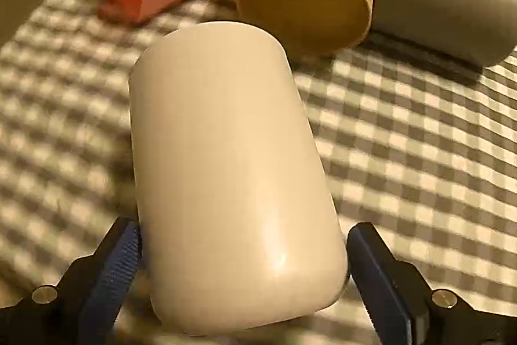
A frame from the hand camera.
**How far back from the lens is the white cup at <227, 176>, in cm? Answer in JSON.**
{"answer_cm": 10.1}

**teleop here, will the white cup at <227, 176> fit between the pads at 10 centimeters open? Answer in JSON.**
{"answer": true}

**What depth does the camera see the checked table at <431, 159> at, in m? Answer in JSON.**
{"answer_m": 0.177}

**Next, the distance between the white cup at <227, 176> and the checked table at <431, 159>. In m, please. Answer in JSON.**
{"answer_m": 0.131}

